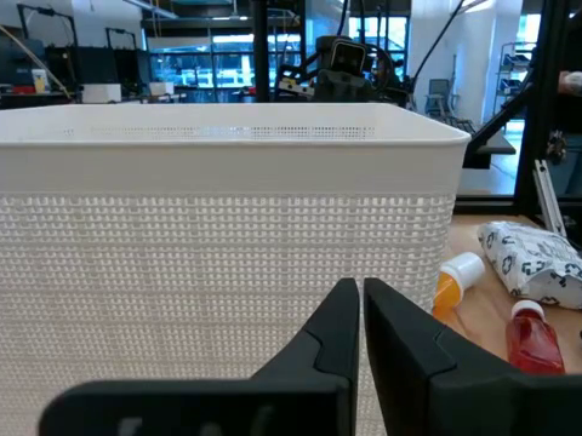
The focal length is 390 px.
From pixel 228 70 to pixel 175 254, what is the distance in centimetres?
504.3

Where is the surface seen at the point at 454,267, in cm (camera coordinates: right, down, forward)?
(19.2, 5.8, 44.9)

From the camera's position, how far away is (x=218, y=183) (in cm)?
17.7

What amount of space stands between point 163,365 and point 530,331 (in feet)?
1.025

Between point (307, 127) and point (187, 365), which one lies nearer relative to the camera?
point (187, 365)

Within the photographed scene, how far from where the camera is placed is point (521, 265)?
1.414 ft

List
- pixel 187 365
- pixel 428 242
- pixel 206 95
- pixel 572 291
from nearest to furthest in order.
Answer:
pixel 428 242, pixel 187 365, pixel 572 291, pixel 206 95

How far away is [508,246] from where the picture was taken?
0.476 meters

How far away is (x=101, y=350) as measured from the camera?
22.3 centimetres

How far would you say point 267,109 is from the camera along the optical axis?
0.440 meters

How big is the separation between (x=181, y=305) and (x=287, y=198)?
8.3 cm

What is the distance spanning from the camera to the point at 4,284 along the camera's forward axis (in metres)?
0.209

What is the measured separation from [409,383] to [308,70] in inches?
22.85

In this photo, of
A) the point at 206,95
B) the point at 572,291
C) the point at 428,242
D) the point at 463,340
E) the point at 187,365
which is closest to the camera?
the point at 463,340

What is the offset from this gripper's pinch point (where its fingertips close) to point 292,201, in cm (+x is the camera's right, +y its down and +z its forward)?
(-1.7, -2.8, 7.0)

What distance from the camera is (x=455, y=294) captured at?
1.370 ft

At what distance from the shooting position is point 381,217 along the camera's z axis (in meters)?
0.178

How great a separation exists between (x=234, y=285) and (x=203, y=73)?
17.020 ft

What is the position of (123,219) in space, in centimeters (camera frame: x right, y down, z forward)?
(-7.8, 0.1, 18.9)

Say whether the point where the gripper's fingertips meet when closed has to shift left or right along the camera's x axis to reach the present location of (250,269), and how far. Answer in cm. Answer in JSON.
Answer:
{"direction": "left", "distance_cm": 3.8}

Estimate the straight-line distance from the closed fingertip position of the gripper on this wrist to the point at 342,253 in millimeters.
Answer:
79

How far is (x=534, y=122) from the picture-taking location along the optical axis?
2.190 feet

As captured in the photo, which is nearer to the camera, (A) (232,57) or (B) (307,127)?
(B) (307,127)

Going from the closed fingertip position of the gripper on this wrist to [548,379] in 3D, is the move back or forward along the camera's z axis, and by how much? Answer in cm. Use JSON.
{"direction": "back", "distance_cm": 7.5}

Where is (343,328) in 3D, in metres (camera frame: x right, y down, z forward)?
(0.010, 0.021, 0.074)

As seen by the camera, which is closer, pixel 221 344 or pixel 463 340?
pixel 463 340

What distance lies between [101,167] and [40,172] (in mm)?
28
